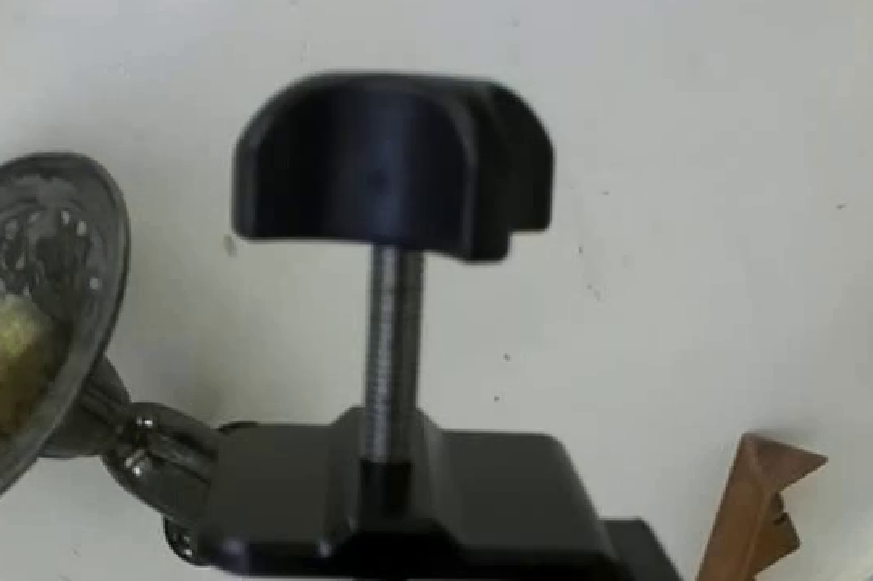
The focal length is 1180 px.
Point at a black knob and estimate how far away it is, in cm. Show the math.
Position in the image: (389, 160)
Endpoints: (236, 148), (551, 177)
Apparent size = sqrt((551 - 236)^2 + (177 - 148)^2) = 316 px
Physical size ≈ 3.7 cm
Depth = focal length * physical size / apparent size = 1180 * 3.7 / 316 = 13.8 cm
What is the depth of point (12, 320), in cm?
26.2
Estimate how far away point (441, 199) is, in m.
0.13
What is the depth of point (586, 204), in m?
0.35
